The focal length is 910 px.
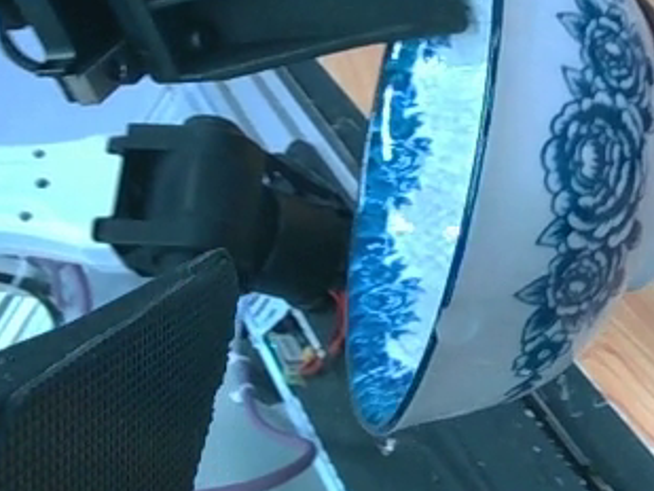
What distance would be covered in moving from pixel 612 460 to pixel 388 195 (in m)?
0.238

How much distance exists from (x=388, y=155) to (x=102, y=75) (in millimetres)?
75

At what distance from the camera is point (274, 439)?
59.8cm

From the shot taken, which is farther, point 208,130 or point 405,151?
point 208,130

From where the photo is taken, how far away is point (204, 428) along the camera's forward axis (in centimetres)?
14.6

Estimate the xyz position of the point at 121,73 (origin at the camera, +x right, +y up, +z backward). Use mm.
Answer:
(-52, 46, -252)

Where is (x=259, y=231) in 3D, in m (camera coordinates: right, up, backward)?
(-0.035, 0.009, -0.520)

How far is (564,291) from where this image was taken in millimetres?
149

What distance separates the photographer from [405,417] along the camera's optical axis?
163 millimetres

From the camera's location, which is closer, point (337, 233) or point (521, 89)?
point (521, 89)

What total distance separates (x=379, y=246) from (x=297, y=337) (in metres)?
0.381

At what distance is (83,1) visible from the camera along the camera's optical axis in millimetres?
246

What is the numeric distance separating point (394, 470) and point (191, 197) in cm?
18.1

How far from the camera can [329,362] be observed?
1.883 feet

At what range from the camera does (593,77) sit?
142 mm

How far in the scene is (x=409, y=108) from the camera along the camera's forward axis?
0.239 meters

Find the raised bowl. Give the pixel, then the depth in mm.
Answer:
(555, 159), 139 mm

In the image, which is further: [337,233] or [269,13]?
[337,233]
